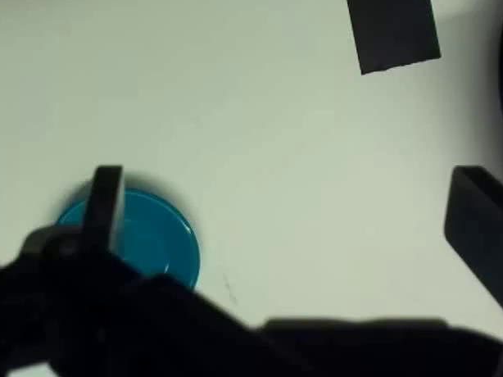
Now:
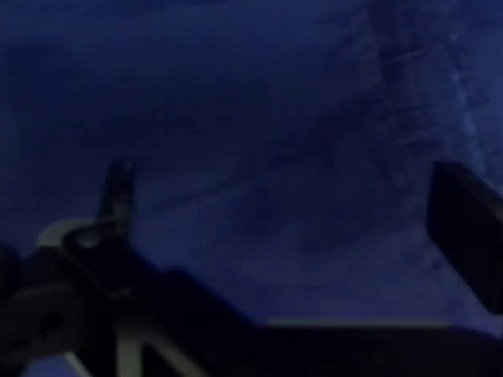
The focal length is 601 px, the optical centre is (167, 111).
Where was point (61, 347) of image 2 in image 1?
on the gripper
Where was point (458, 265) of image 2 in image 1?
on the gripper
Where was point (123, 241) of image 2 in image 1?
on the gripper
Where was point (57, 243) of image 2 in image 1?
on the gripper
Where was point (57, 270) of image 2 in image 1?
on the gripper
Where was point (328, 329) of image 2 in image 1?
on the gripper
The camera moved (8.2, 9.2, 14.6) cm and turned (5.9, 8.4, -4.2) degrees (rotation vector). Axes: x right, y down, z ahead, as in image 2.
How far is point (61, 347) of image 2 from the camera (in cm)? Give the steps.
Same point in image 1: it moves with the camera, so can't triangulate
Estimated depth ≈ 11.8 cm
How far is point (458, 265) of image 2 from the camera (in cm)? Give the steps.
Same point in image 1: it moves with the camera, so can't triangulate
Estimated depth ≈ 14.6 cm
